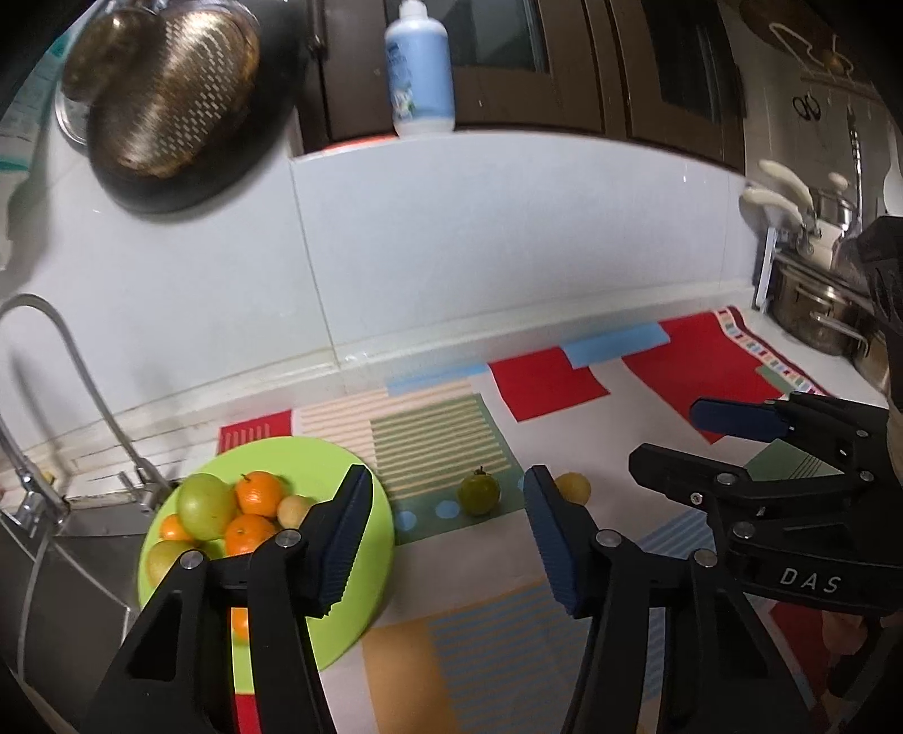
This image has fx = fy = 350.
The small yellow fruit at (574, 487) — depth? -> 20.9 cm.
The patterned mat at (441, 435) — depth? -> 29.4 cm.
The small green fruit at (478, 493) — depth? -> 21.8 cm.
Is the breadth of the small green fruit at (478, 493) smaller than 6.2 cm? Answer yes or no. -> Yes.
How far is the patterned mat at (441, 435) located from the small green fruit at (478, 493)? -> 8.5 cm.
